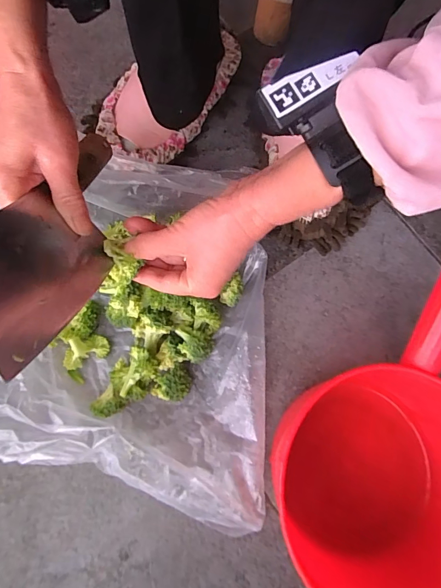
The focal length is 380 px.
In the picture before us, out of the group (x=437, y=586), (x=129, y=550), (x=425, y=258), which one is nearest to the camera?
(x=437, y=586)

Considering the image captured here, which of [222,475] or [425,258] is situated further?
[425,258]

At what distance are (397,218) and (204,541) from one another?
399 millimetres

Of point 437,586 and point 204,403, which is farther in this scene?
point 204,403

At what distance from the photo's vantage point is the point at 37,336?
0.22m

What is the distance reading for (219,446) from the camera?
37.3 centimetres

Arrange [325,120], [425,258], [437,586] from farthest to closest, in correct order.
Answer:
[425,258] → [437,586] → [325,120]

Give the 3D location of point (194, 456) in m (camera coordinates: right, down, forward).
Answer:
(-0.025, 0.149, 0.374)

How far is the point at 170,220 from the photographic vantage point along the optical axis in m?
0.39

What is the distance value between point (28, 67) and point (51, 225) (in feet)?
0.34

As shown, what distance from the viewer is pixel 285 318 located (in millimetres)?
417

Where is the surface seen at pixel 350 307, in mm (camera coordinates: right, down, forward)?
(143, 13, 426)

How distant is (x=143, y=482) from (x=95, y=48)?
1.699 ft

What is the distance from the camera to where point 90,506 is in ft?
1.21

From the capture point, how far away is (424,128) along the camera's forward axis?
199mm

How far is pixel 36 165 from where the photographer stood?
0.25 metres

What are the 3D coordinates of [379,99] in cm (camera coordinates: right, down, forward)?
(9.0, -11.1, 20.6)

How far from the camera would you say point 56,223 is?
26.7 centimetres

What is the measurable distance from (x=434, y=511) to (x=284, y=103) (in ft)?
1.20

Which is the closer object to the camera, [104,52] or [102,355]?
[102,355]

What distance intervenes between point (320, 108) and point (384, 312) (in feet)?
0.86

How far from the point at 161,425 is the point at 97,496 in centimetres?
8.3

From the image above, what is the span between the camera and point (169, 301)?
1.240 ft
